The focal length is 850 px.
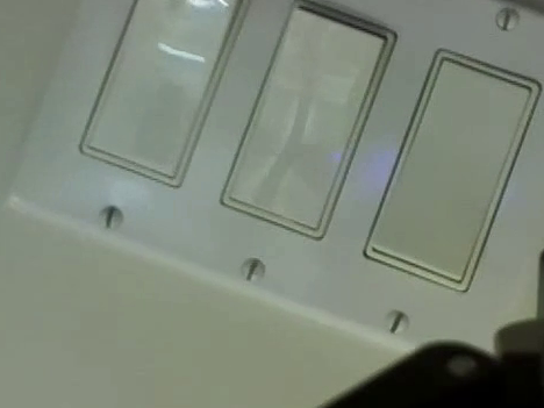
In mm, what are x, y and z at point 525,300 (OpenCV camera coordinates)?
(78, 30, 254)

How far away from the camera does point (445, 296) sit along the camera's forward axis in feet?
0.847

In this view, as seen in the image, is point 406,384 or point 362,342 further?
point 362,342

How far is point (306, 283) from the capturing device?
0.266 m

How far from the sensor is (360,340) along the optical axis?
26.7 cm

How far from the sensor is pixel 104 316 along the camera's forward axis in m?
0.281

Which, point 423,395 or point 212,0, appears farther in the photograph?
point 212,0

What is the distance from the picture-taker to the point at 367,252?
0.263m

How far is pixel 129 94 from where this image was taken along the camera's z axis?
0.278m

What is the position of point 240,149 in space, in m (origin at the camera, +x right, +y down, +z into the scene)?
(-0.009, -0.017, 0.271)

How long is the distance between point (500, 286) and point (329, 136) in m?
0.070

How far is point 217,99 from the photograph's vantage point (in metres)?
0.273

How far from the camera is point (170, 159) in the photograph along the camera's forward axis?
275 mm

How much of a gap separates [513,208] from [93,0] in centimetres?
14.6

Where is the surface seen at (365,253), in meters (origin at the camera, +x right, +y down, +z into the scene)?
(0.029, 0.016, 0.263)

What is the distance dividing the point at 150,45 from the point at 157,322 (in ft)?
0.284

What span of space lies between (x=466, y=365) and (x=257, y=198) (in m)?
0.158

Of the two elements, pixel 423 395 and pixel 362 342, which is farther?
pixel 362 342

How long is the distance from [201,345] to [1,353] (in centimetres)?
6.3

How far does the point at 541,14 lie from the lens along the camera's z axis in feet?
0.837
